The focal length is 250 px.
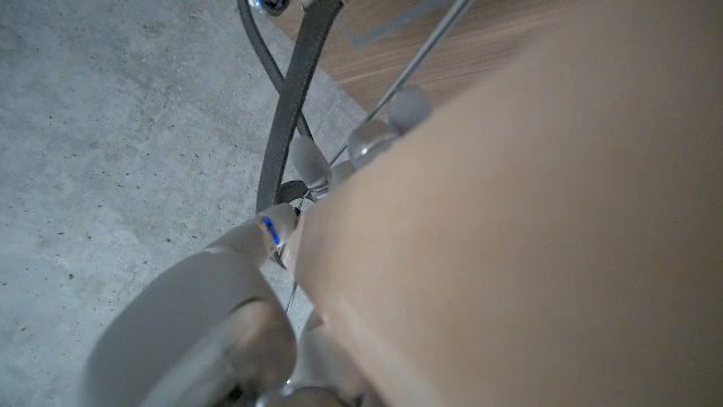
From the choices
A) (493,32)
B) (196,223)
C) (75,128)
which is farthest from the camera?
(196,223)

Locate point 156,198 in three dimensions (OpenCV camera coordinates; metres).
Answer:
(-0.488, -0.026, 0.616)

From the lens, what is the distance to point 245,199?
726 mm

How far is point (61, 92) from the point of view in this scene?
0.499 m

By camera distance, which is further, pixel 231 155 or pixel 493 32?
pixel 231 155

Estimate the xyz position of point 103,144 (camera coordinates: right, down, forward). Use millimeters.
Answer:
(-549, -132, 546)

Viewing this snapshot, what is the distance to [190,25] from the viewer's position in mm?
577

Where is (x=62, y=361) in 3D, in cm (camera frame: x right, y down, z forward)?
(-69.3, 32.8, 59.5)

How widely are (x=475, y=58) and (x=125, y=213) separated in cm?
79.9

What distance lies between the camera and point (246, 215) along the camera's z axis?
73.7 cm

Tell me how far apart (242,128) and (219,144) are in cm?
7.0

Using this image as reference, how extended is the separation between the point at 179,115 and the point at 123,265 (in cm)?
36.0

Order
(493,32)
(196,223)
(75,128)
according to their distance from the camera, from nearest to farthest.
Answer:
(493,32), (75,128), (196,223)

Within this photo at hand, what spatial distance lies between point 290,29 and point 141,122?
1.337 feet

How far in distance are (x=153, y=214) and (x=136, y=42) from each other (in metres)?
0.350

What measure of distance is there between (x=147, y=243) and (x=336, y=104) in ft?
2.046

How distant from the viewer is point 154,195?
2.010 ft

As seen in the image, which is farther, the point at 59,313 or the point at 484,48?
the point at 59,313

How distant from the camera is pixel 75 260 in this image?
1.856 feet

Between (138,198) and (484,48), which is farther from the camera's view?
(138,198)

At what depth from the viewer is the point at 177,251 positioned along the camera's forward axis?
665 millimetres

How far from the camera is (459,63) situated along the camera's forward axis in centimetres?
45.3

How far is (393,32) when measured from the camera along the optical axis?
1.531 ft
